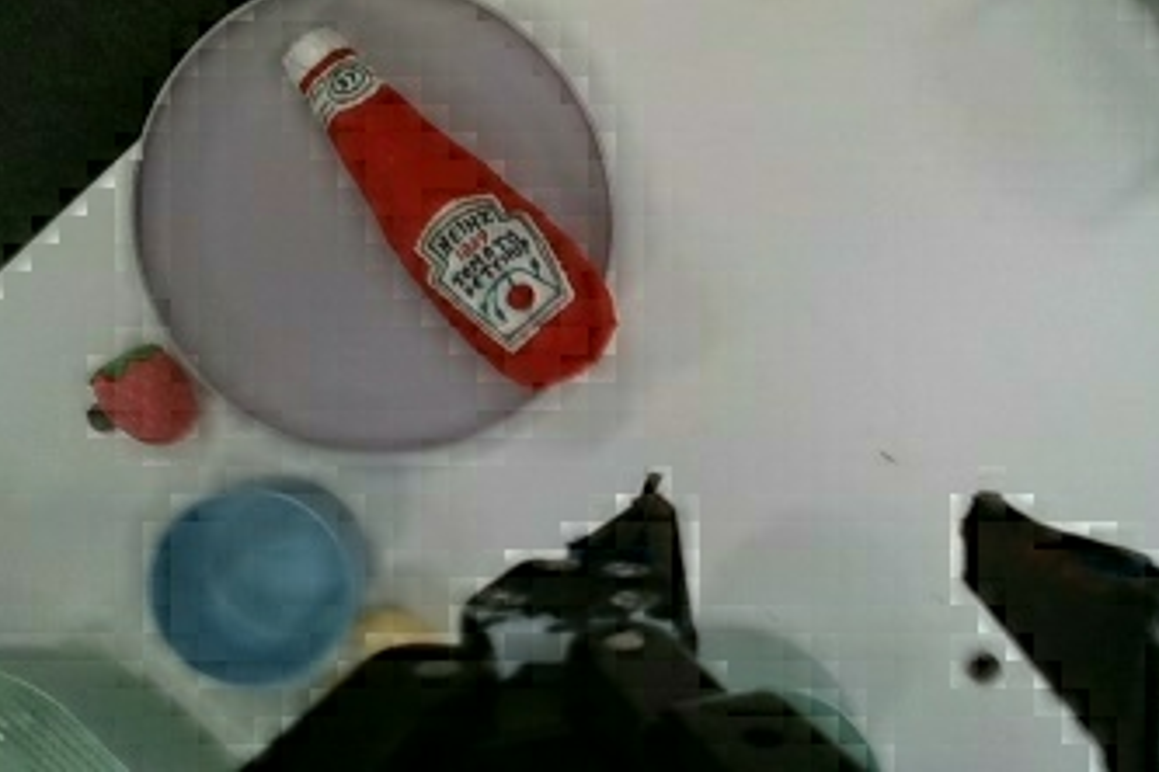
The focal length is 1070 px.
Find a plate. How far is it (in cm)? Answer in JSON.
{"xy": [266, 252], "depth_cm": 55.3}
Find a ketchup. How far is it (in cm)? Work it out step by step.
Position in the image: (464, 241)
Opposite edges: (285, 55), (593, 363)
Size in pixels = sqrt((593 - 285)**2 + (363 - 55)**2) = 436 px
Real size ~ 22.0 cm
Distance = focal length * real size / size in pixels = 1070 * 22.0 / 436 = 54.0 cm
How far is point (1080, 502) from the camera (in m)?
0.57
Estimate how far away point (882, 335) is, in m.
0.58
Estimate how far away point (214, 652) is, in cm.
53.2
